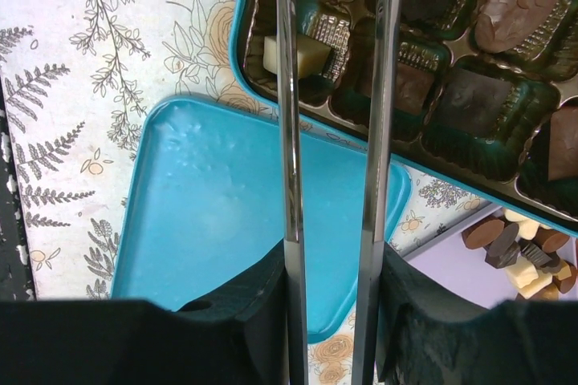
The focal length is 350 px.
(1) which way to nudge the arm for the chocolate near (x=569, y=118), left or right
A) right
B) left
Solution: A) right
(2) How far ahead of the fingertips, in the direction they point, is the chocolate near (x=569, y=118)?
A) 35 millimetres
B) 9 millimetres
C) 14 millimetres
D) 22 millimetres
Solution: A) 35 millimetres
